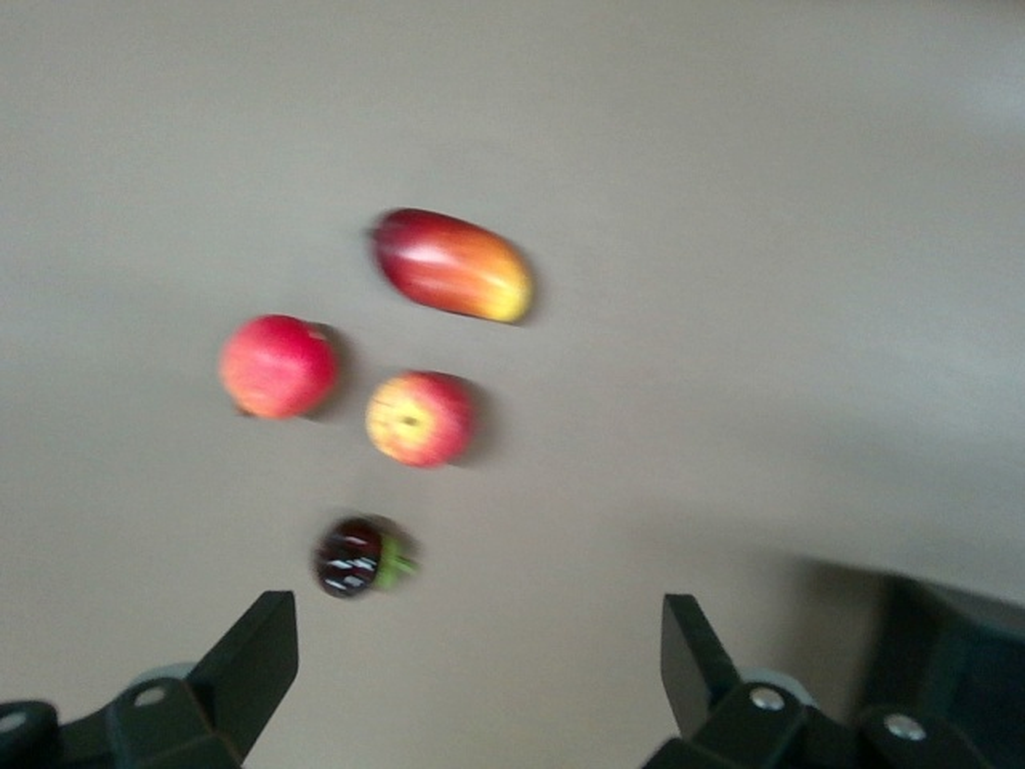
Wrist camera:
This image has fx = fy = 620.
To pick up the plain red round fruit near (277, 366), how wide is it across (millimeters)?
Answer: ~80 millimeters.
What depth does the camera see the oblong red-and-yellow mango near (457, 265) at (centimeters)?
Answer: ~42.6 centimeters.
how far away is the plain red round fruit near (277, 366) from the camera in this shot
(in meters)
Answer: ~0.447 meters.
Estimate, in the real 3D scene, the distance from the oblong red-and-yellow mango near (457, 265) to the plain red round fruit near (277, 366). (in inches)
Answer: ~5.9 inches.
